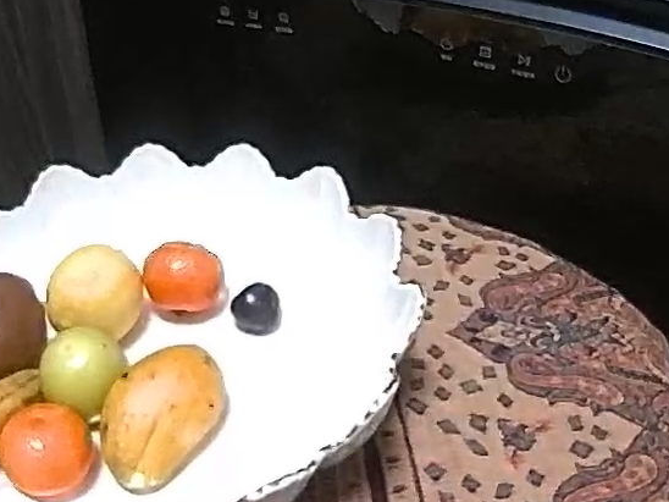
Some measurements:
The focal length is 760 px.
Query: Which way should the wrist camera pan, right or left, to push the mango out of the image soonest?
Result: right
Query: Which half of a non-mirrored copy of this photo contains the mango, right or left?
Result: left
